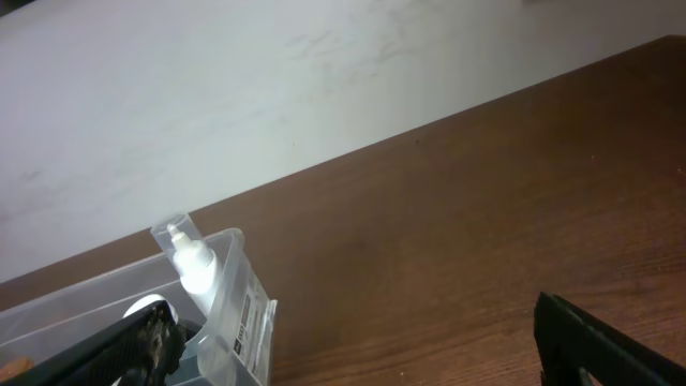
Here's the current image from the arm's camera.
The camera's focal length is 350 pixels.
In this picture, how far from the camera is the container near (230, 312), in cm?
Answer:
roughly 25.6 centimeters
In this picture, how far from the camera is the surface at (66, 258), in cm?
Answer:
roughly 68.4 centimeters
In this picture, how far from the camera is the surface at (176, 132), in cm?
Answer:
roughly 59.0 centimeters
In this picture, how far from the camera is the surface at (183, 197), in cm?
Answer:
roughly 64.7 centimeters
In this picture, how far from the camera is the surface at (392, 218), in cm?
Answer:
roughly 41.8 centimeters
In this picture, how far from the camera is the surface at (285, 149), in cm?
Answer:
roughly 61.8 centimeters
